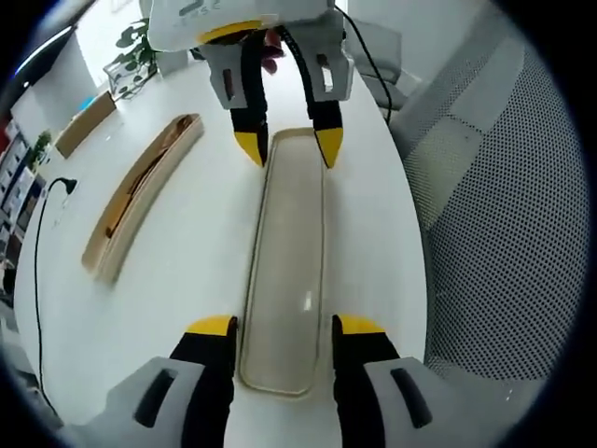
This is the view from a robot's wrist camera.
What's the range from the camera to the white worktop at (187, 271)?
13.9 centimeters
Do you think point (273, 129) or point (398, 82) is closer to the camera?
point (273, 129)
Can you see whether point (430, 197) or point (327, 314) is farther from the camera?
point (430, 197)
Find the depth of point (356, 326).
8.5 centimeters
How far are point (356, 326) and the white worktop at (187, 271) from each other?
12.9 centimeters
